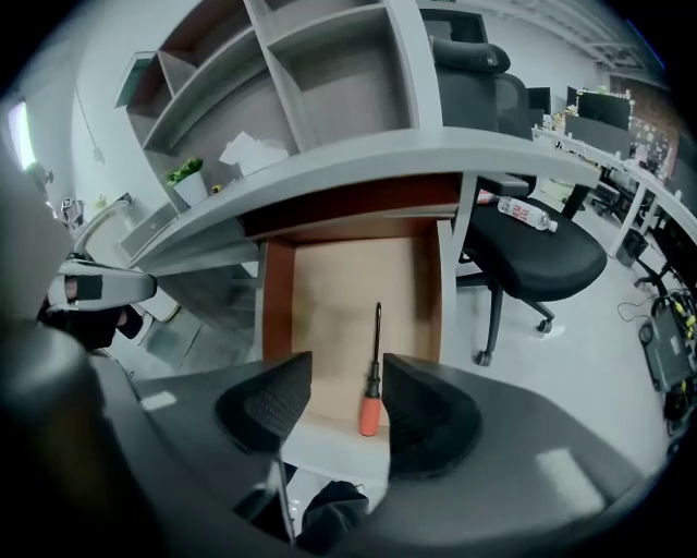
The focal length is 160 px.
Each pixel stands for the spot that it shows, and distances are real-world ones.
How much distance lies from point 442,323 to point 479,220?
1.618 ft

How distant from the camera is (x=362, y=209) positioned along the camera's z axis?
129mm

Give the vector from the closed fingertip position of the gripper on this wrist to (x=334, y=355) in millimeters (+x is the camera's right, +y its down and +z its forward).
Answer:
(-9, 54, 93)

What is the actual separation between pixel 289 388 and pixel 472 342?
0.840m

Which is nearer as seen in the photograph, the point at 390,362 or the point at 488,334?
the point at 390,362

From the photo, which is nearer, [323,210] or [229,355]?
[323,210]

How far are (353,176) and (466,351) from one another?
83.6cm

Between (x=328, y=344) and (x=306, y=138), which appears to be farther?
(x=306, y=138)

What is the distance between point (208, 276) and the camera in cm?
62.5

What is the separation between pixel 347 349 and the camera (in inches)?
7.74

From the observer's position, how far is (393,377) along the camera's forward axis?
7.7cm

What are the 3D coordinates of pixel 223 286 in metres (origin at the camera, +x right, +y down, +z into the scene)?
(-0.605, 0.064, 0.701)

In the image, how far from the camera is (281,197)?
0.083 meters

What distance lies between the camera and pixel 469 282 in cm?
69.4

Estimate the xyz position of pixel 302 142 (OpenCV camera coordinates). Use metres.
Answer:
(-0.103, -0.302, 0.316)

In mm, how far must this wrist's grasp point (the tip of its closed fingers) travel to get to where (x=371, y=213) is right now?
106

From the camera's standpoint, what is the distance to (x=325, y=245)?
0.223 metres

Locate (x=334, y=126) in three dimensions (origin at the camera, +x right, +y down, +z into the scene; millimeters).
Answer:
(-33, -400, 365)

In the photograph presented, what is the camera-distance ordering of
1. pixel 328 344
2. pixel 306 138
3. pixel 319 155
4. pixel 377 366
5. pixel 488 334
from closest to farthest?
pixel 319 155
pixel 377 366
pixel 328 344
pixel 306 138
pixel 488 334

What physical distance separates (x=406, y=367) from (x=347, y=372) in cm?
14.9

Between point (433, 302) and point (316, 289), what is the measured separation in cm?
14.5

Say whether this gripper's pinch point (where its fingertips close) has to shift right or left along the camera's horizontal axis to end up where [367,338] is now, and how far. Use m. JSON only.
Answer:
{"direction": "right", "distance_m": 0.032}

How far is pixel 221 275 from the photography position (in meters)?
0.691

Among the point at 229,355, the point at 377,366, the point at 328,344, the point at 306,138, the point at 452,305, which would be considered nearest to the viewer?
the point at 452,305

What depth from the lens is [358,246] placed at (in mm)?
210

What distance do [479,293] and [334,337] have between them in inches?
35.52

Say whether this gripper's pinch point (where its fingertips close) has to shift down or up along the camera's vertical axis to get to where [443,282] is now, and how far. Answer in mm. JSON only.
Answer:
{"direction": "up", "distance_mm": 44}
